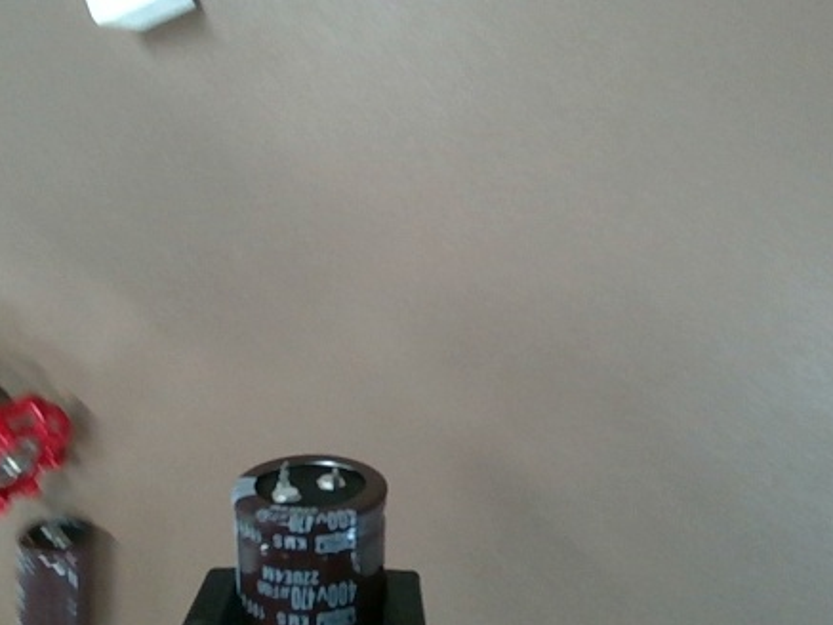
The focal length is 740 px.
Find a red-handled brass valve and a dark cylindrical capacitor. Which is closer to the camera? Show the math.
Red-handled brass valve: pixel (4, 441), depth: about 26.5 cm
Dark cylindrical capacitor: pixel (309, 511), depth: about 13.2 cm
Comparison: 13.2 < 26.5
Closer: dark cylindrical capacitor
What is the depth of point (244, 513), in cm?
13.6
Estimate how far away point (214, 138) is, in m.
0.263
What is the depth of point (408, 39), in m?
0.242
